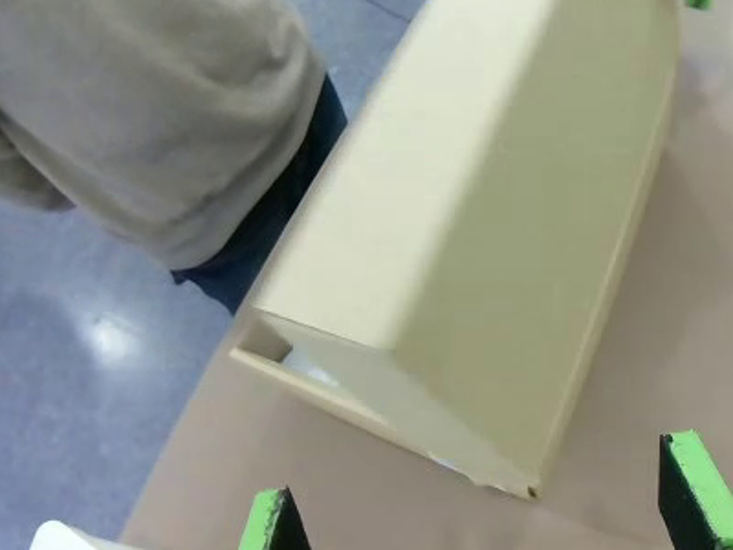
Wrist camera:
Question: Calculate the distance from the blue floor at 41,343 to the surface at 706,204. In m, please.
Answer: 1.934 m or so.

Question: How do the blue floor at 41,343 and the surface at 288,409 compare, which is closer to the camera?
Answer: The nearer one is the surface at 288,409.

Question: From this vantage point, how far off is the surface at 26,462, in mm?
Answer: Around 1764 mm.

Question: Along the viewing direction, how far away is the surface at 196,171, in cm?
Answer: The depth is 60.7 cm.

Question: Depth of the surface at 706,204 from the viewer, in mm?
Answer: Somewhere near 510 mm.

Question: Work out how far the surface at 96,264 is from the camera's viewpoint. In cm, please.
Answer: The depth is 195.6 cm.

